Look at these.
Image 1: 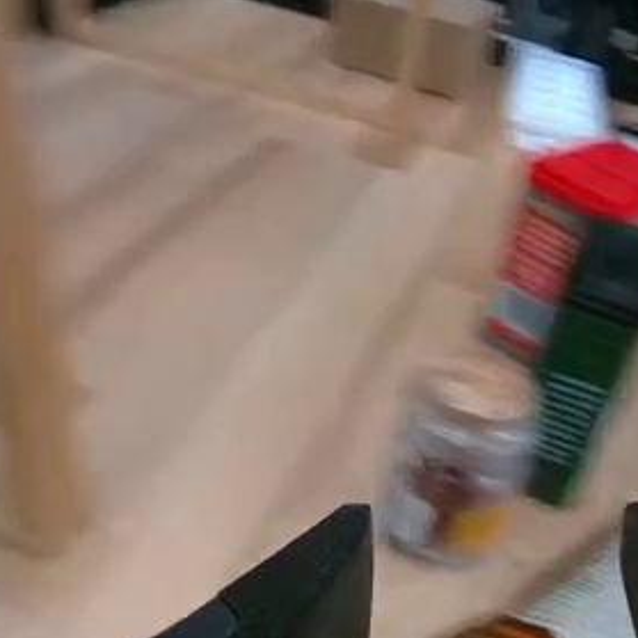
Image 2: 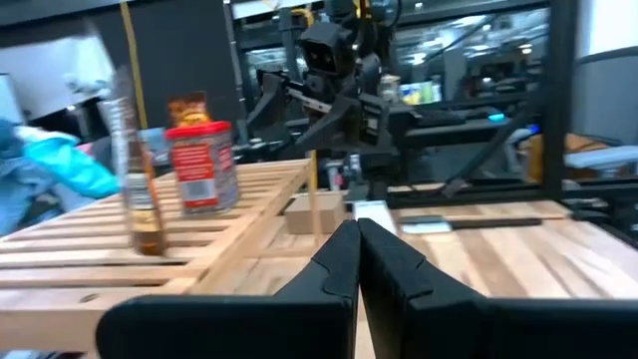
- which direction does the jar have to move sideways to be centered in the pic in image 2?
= right
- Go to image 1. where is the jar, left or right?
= right
